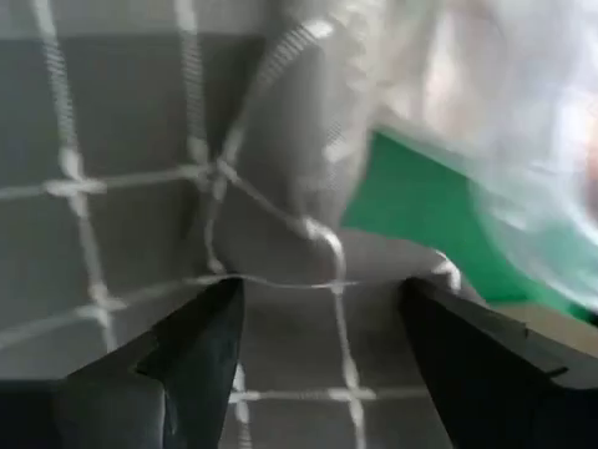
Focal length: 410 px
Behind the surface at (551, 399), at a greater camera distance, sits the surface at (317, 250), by 4 centimeters.
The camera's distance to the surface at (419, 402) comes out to 11 centimeters.
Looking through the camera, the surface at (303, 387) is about 11 centimeters away.
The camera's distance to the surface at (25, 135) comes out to 9 centimeters.
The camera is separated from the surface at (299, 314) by 10 centimeters.
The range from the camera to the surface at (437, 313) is 9 centimeters.
